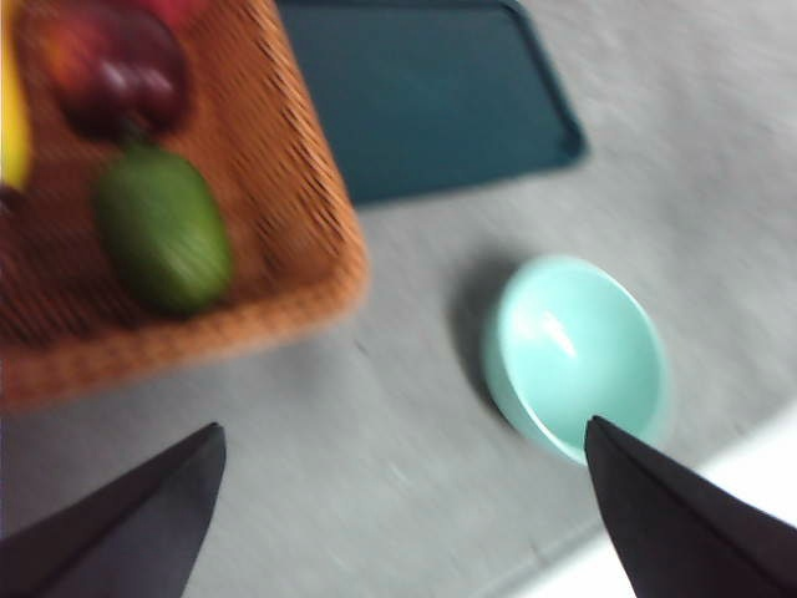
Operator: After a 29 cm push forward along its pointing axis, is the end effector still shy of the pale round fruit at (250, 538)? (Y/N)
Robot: I'd need a view that shows the pale round fruit, and this one doesn't.
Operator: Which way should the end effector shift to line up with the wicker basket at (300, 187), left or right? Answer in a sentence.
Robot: It's left for the wicker basket at (300, 187).
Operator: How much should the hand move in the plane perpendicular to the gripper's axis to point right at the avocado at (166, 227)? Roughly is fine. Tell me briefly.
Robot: Just 11 cm to the left and 1 cm up.
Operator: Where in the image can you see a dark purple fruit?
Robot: (118, 81)
